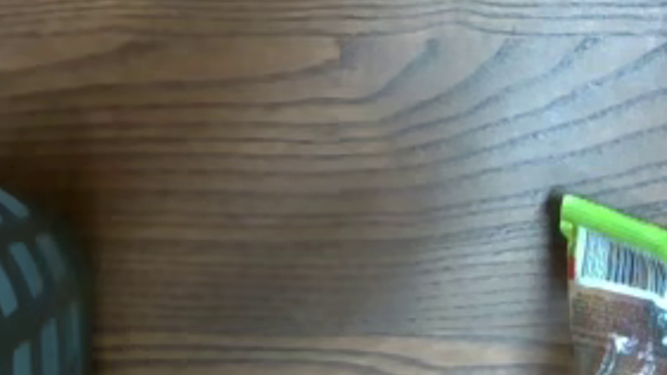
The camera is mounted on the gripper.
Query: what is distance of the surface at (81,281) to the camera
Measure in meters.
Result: Approximately 0.308 meters.
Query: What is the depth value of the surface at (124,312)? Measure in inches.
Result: It's about 13.1 inches away.
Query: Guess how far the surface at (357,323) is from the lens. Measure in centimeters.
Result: Looks like 32.5 centimeters.
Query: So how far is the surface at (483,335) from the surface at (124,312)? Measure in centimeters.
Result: That's roughly 15.1 centimeters.
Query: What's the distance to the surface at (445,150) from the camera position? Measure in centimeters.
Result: Looks like 31.2 centimeters.
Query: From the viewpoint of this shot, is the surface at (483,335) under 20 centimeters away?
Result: no
